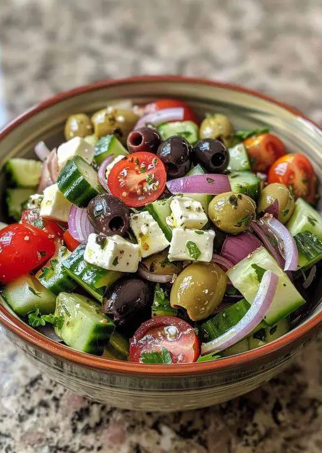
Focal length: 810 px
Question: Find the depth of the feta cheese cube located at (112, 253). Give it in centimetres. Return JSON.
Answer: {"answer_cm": 35.4}

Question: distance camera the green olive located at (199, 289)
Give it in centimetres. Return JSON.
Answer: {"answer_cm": 36.2}

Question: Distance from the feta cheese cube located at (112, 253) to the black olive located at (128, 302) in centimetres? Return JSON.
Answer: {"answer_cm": 2.4}

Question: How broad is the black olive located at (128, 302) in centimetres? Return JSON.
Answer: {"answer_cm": 2.1}

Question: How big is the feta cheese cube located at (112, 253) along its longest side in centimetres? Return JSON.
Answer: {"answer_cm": 2.5}

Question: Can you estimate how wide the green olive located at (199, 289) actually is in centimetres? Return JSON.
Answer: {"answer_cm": 2.3}

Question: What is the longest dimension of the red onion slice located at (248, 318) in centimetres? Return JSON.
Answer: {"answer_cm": 4.8}

